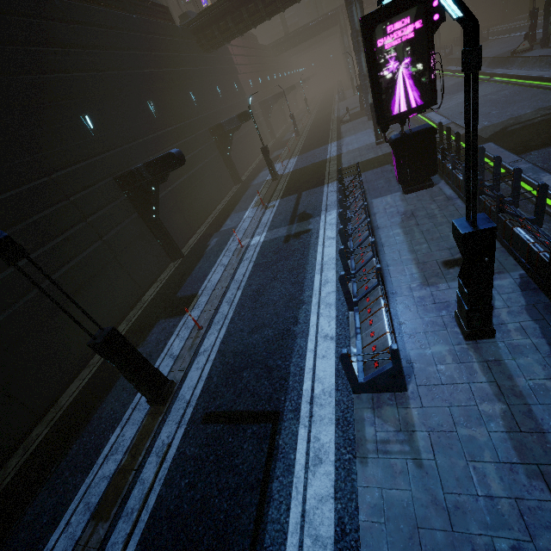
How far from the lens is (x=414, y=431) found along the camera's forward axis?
4633 millimetres

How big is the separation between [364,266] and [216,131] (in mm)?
19749

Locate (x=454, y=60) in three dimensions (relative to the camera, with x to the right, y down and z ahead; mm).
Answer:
(23242, -27947, 35844)

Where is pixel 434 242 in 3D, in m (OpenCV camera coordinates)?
(4.78, -1.00, 8.30)

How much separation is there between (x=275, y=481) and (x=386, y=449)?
2.00 metres

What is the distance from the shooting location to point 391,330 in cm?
552

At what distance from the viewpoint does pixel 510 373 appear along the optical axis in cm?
479

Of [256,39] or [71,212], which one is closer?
[71,212]

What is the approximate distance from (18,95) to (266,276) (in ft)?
35.8

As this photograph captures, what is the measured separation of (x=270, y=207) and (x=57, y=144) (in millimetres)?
10066

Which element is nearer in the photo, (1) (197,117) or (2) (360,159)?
(2) (360,159)

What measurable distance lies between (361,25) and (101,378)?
1411 centimetres

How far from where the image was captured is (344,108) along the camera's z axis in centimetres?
3662

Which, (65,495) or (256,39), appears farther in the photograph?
(256,39)

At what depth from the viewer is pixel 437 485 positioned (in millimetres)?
4000

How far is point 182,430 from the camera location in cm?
638

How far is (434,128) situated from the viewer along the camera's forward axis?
9773mm

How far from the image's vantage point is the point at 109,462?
6438mm

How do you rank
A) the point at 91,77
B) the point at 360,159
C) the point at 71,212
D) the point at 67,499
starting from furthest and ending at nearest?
the point at 360,159 > the point at 91,77 > the point at 71,212 > the point at 67,499

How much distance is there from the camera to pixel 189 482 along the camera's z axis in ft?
17.6

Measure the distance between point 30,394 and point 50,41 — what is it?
44.9ft

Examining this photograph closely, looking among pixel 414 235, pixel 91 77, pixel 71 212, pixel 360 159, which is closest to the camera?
pixel 414 235

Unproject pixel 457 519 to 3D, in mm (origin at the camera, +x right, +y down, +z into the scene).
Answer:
(2420, 3244, 3662)
